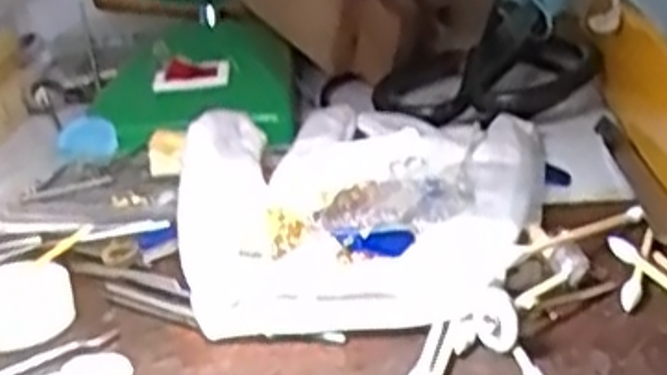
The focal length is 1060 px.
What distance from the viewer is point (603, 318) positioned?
0.897ft

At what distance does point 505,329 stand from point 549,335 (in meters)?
0.015

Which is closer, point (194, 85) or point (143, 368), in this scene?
point (143, 368)

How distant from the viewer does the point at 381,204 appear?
1.141 ft

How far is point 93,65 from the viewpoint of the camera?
575 millimetres

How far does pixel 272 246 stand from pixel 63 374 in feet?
0.262

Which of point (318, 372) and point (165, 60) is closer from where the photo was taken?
point (318, 372)

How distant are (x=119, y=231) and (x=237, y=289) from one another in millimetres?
75

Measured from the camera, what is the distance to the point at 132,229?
356 mm

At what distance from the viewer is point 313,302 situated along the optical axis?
0.285m

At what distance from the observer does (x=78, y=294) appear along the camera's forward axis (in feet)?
1.020

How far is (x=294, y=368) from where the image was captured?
267 mm

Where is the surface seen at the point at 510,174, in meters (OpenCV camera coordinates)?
(0.058, -0.004, 0.349)

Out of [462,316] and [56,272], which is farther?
[56,272]

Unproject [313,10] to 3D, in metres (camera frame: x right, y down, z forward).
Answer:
(-0.011, -0.096, 0.578)

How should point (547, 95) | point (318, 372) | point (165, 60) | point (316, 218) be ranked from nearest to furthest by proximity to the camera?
1. point (318, 372)
2. point (316, 218)
3. point (547, 95)
4. point (165, 60)

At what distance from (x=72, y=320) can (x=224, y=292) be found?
4.4 cm

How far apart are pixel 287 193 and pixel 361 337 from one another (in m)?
0.095

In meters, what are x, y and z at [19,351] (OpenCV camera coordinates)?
(-0.084, 0.044, 0.284)

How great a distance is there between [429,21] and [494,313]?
0.252m

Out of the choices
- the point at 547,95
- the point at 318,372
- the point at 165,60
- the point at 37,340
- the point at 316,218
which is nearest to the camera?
the point at 318,372

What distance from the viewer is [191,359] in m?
0.275

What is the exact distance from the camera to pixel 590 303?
28.1cm
